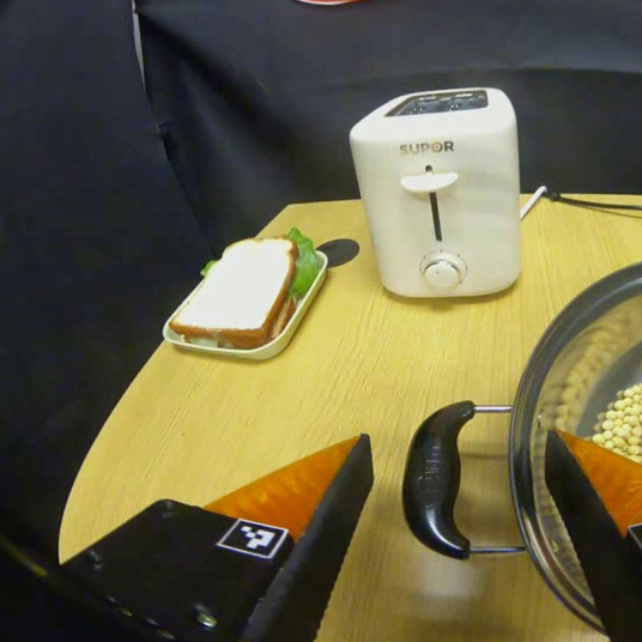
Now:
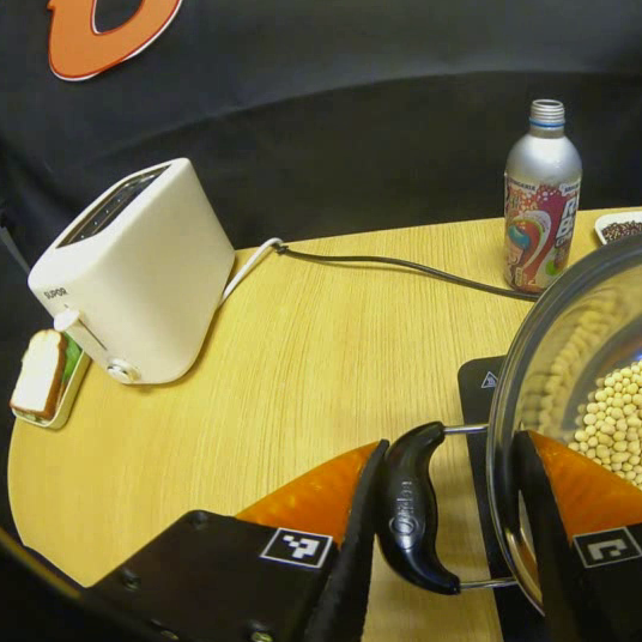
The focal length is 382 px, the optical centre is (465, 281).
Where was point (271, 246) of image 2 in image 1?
[542, 193]
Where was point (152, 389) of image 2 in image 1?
[460, 305]
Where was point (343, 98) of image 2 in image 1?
[601, 80]
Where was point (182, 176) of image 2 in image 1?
[506, 100]
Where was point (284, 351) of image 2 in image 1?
hidden
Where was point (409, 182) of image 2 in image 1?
[641, 165]
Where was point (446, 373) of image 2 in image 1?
out of view
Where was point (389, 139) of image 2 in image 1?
[633, 123]
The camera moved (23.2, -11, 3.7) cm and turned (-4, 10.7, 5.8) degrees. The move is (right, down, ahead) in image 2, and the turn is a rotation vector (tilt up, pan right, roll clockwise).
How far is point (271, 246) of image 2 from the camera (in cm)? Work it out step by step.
Same point in image 1: (542, 193)
Lens distortion: too large to triangulate
Depth ≈ 42.0 cm
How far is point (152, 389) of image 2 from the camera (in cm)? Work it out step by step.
Same point in image 1: (460, 305)
Lens distortion: too large to triangulate
Depth ≈ 25.2 cm
